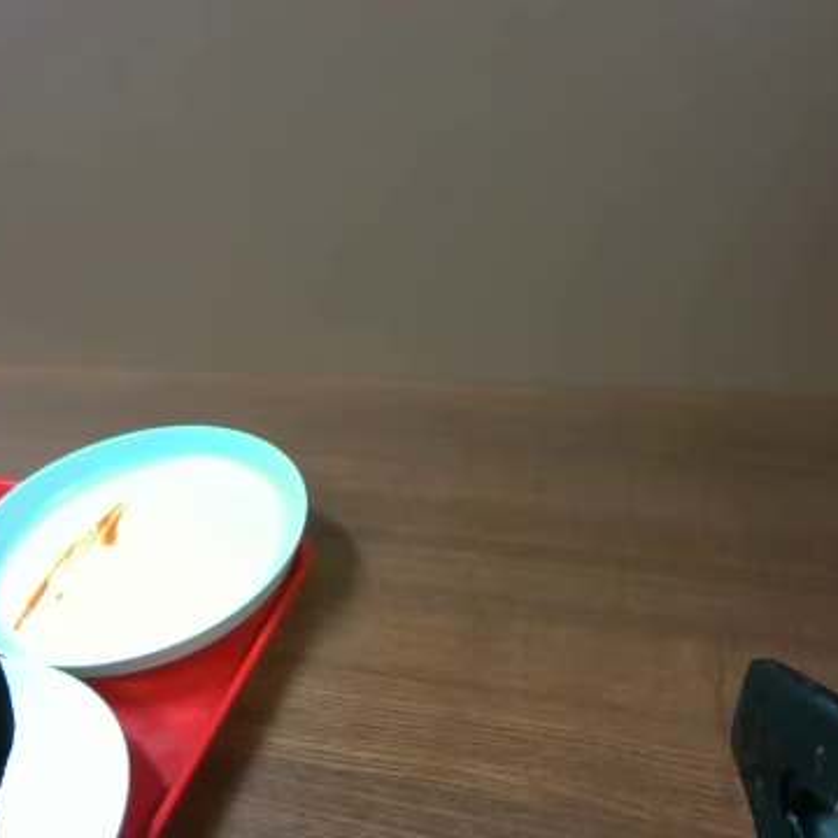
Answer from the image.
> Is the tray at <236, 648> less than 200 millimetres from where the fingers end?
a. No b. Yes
a.
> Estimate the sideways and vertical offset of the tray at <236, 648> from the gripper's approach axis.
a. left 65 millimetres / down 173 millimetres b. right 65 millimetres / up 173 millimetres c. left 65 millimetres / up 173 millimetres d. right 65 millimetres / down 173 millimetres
a.
